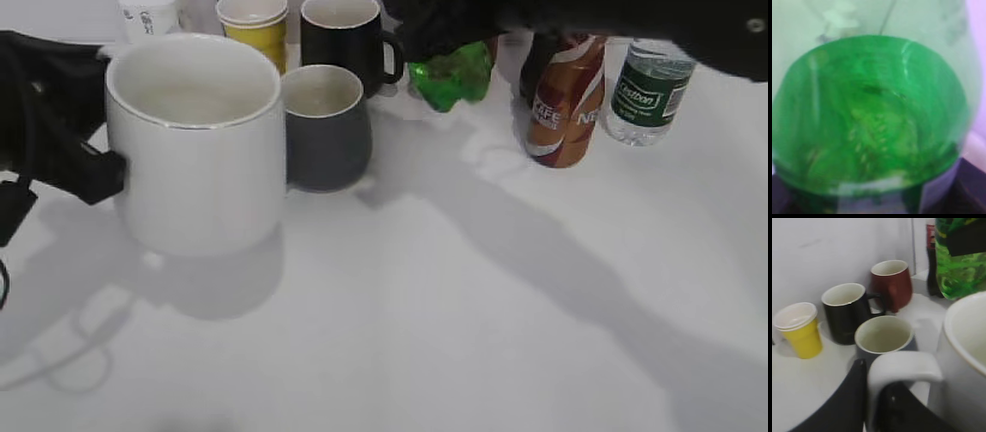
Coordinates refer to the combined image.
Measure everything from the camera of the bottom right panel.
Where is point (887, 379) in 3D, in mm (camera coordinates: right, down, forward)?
(3, 22, 91)

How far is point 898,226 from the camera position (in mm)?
517

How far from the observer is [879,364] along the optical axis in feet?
0.31

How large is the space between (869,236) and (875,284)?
111mm

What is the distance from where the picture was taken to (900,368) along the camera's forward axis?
91 millimetres

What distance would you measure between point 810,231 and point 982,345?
0.38 meters

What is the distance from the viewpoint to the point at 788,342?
1.462 feet

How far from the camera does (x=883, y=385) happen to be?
0.09m

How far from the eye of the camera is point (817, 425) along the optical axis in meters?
0.06

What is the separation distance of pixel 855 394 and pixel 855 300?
30.2cm

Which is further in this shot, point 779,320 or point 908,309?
point 908,309

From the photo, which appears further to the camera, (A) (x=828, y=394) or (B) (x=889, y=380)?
(A) (x=828, y=394)

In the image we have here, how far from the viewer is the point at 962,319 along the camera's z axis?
11.2 centimetres

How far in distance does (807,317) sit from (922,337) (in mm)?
204

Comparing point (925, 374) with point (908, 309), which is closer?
point (925, 374)

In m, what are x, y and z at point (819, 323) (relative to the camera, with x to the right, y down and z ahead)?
(-0.134, -0.003, 0.487)

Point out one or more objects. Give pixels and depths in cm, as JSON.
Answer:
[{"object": "dark red mug", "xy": [892, 284], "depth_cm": 44.3}]

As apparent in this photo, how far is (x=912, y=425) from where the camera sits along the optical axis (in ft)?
0.21
